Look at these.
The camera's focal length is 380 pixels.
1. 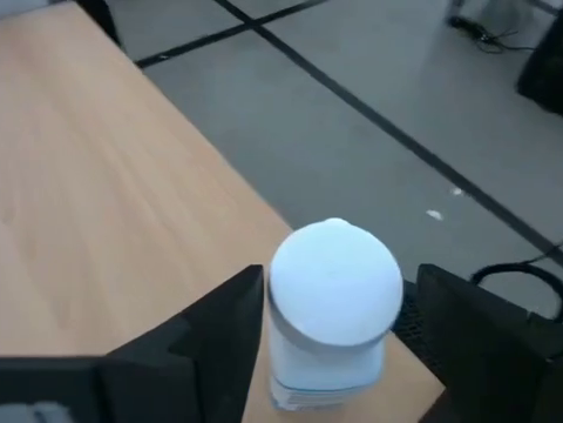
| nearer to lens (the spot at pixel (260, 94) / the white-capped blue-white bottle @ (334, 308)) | the white-capped blue-white bottle @ (334, 308) |
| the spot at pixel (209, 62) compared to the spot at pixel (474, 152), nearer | the spot at pixel (474, 152) |
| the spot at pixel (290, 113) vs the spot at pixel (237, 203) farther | the spot at pixel (290, 113) |
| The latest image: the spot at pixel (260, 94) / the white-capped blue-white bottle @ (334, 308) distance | 1.78 metres |
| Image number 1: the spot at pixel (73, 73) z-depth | 0.28 metres |
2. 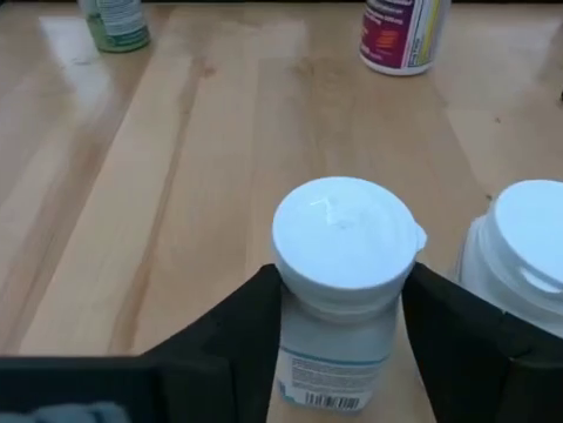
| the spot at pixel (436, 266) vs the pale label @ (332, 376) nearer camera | the pale label @ (332, 376) |
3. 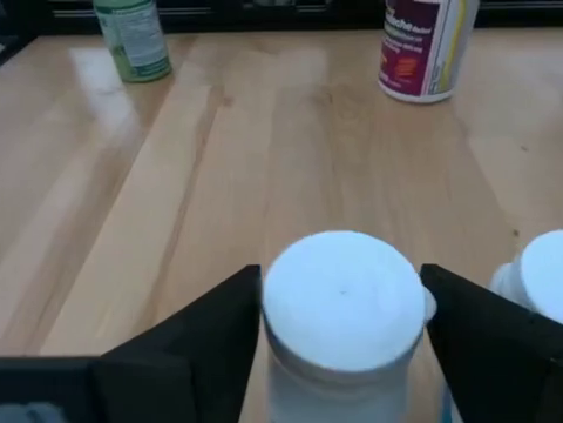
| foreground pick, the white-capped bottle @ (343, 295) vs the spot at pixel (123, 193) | the white-capped bottle @ (343, 295) |
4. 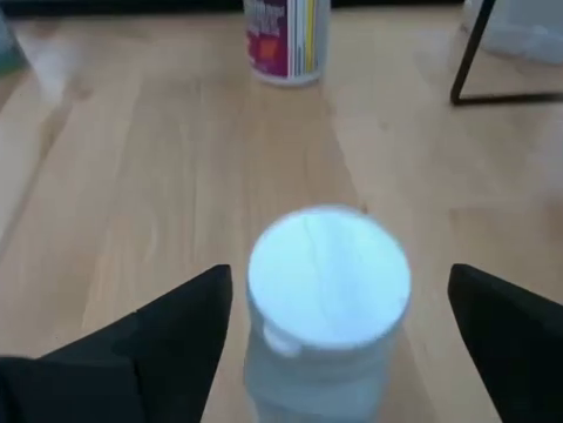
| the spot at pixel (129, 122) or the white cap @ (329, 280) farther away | the spot at pixel (129, 122) |
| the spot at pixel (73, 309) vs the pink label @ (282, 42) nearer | the spot at pixel (73, 309) |
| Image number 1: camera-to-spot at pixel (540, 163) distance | 1.59 metres |
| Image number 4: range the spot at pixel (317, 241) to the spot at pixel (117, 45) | 0.35 metres |
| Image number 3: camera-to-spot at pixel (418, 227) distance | 0.21 metres |
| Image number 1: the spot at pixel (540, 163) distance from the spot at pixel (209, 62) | 1.61 metres |
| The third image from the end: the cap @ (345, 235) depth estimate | 0.10 metres |
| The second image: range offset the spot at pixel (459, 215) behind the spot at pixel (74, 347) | 0.04 metres |
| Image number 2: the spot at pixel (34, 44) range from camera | 0.36 metres |
